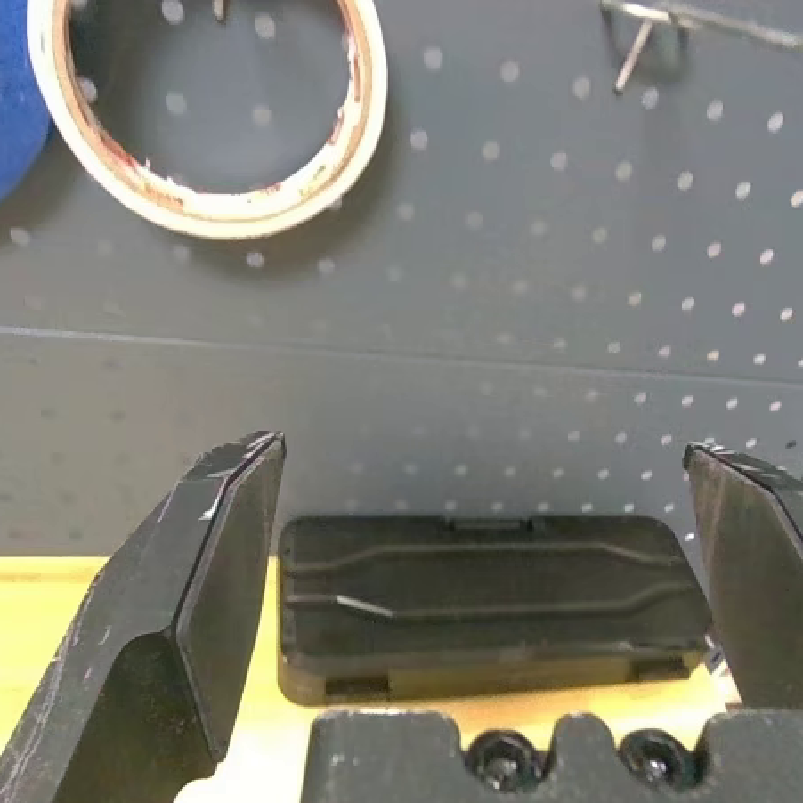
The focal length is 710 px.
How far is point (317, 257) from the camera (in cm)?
24.1
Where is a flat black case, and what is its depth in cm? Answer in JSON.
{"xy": [485, 604], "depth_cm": 29.6}
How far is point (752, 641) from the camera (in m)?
0.101
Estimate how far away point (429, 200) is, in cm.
23.5
